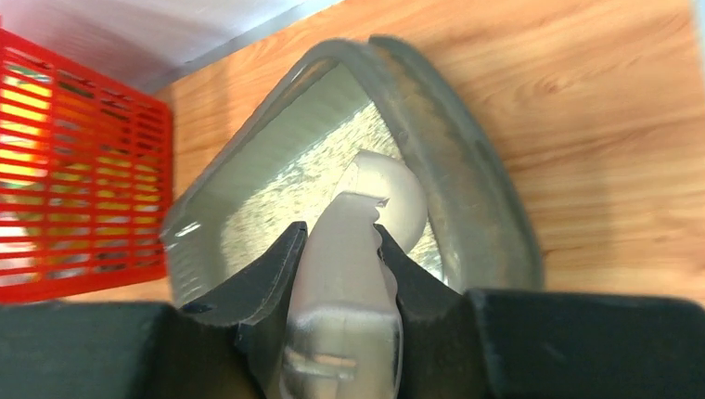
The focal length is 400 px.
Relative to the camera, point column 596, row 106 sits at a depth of 28.3 cm.
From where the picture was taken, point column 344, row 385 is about 7.5 cm away.
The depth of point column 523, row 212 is 24.4 cm.
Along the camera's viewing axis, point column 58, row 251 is 41.5 cm out.
